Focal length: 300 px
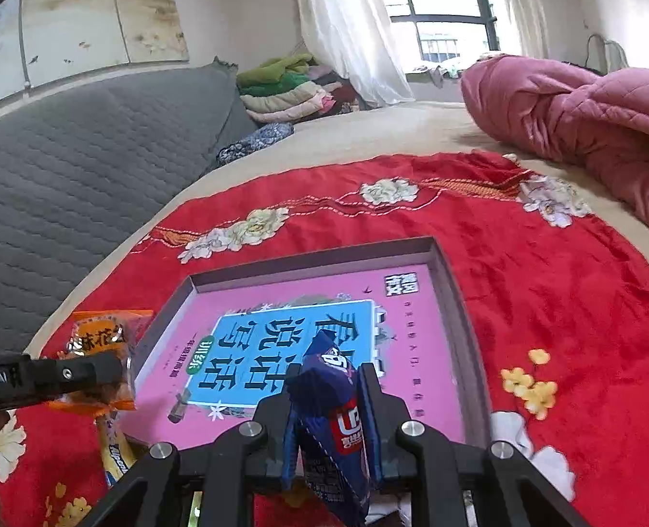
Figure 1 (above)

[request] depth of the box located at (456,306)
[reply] 0.208 m
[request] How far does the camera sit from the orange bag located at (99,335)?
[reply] 0.143 m
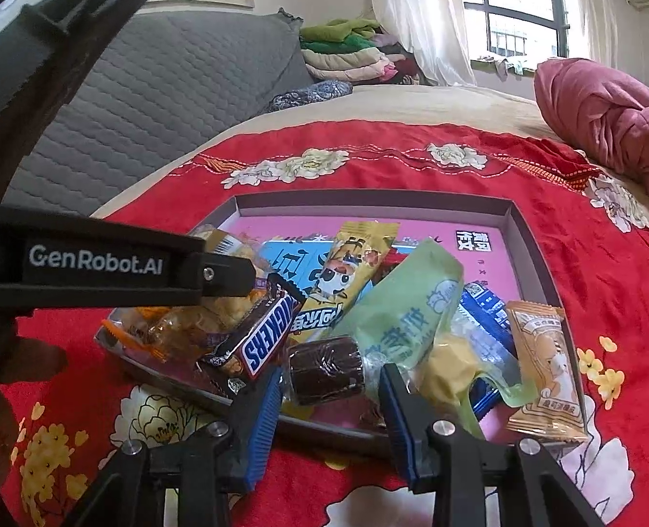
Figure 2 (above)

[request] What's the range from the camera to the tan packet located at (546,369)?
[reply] 0.091 m
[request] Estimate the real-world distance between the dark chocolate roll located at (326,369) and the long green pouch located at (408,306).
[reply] 0.053 m
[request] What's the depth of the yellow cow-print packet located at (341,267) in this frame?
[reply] 0.157 m
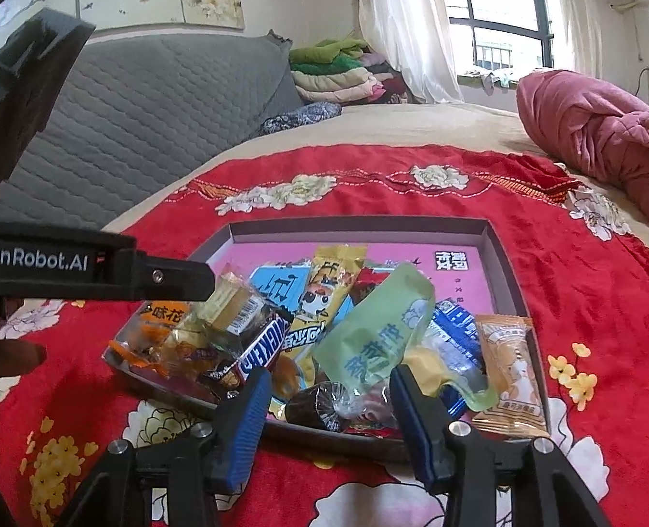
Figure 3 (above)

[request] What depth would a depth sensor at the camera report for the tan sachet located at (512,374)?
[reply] 0.109 m
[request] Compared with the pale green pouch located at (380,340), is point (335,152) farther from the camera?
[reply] Yep
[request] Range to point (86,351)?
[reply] 0.217 m
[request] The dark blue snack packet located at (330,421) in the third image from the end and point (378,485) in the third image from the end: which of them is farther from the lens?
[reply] The dark blue snack packet located at (330,421) in the third image from the end
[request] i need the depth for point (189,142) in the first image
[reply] 1.097 m
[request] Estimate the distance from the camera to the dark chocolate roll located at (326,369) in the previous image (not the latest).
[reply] 0.104 m
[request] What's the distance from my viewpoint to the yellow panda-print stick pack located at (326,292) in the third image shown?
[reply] 0.177 m
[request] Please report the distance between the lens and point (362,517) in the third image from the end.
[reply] 0.074 m
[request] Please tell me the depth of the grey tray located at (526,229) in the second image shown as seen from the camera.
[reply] 0.197 m
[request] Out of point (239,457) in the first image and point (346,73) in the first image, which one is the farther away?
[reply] Point (346,73) in the first image
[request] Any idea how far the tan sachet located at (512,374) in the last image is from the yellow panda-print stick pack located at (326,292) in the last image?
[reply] 0.114 m
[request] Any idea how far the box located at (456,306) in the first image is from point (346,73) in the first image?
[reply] 2.598 m
